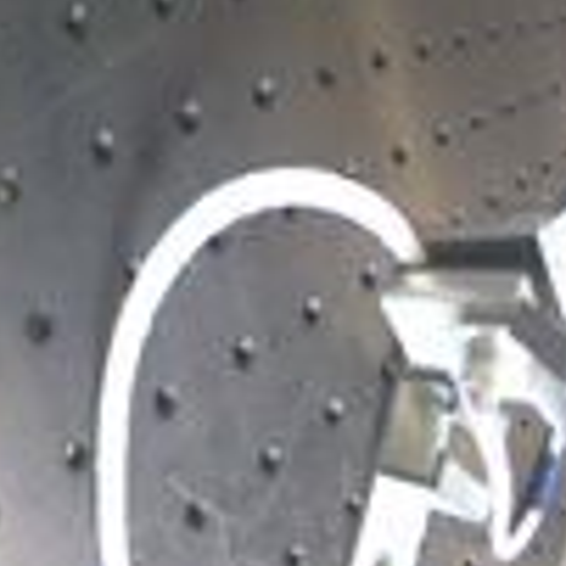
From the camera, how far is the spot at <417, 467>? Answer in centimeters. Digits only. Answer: 18.9
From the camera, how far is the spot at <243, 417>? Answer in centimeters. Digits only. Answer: 15.7
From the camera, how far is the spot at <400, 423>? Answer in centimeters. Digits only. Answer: 18.6
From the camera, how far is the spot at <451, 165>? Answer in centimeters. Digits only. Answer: 21.0
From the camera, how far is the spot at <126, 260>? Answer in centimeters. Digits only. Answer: 13.9
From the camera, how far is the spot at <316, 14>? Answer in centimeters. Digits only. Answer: 17.5
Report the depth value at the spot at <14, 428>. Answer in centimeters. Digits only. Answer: 12.2
